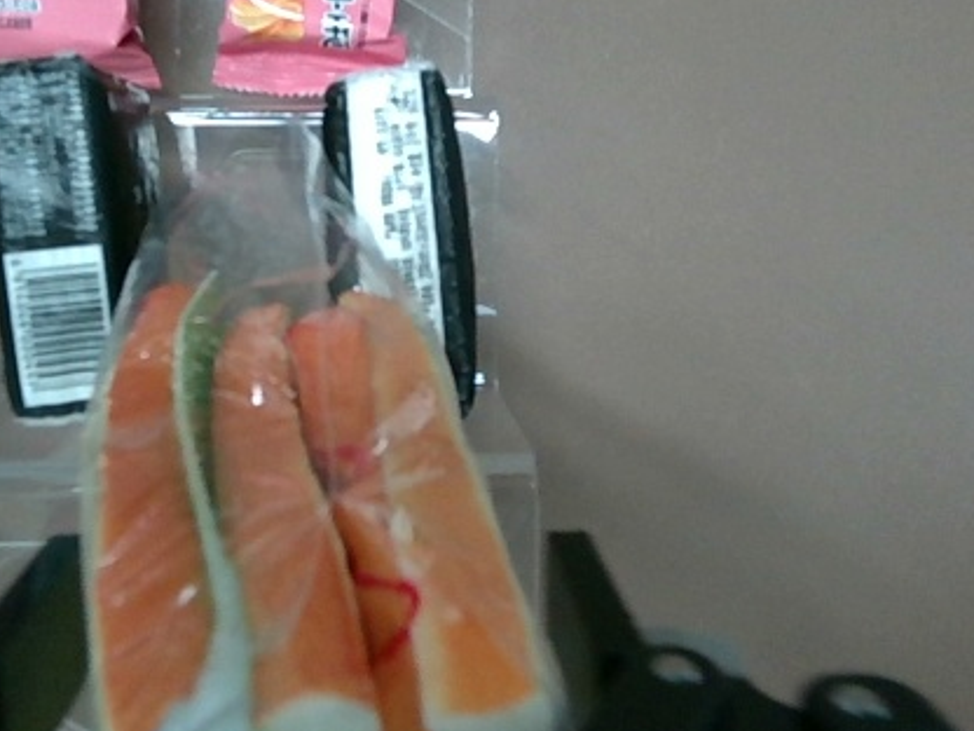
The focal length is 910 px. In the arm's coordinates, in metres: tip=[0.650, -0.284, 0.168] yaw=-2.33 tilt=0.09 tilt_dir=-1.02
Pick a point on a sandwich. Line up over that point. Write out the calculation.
Sandwich: pixel (291, 549)
Going straight down, the gripper lands at: (350, 370)
Gap right in the picture ≈ -0.002 m
Gap up in the picture ≈ 0.021 m, ignoring height (the point only appears below the landing spot because of the viewpoint)
Picture right, in the arm's axes = (cos(yaw), sin(yaw)) = (cos(-2.33), sin(-2.33)) = (-0.688, -0.725)
Picture up, in the arm's axes = (-sin(yaw), cos(yaw)) = (0.725, -0.688)
Move = gap right × picture right + gap up × picture up = -0.002 × (-0.688, -0.725) + 0.021 × (0.725, -0.688) = (0.017, -0.013) m
Goal = tip + move = (0.650, -0.284) + (0.017, -0.013) = (0.667, -0.297) m
Distance to move = √(0.017² + (-0.013)²) = 0.021 m
Lined up to begin with (within 0.02 m)? 0.021 ≥ 0.02, so no
